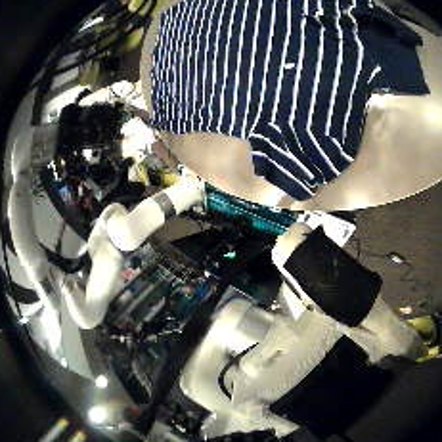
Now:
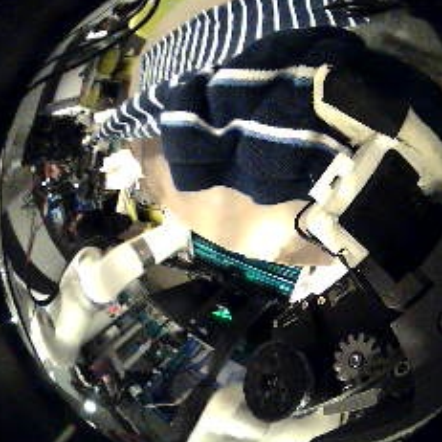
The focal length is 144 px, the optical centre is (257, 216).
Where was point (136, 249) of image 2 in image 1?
[159, 202]
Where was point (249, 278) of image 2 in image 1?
[255, 226]
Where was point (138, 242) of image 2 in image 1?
[160, 195]
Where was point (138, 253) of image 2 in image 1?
[160, 205]
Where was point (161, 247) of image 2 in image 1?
[180, 200]
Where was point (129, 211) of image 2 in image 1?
[141, 178]
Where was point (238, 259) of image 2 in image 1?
[246, 209]
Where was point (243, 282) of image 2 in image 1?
[250, 229]
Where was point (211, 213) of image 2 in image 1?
[224, 166]
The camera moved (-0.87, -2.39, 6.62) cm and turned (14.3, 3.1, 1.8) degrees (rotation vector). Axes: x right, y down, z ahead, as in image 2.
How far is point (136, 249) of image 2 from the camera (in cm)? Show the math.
Same point in image 1: (159, 202)
Lens distortion: too large to triangulate
Depth by eye ≈ 28.9 cm
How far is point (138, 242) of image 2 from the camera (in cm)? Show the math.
Same point in image 1: (160, 195)
Lens distortion: too large to triangulate
Depth by eye ≈ 30.6 cm
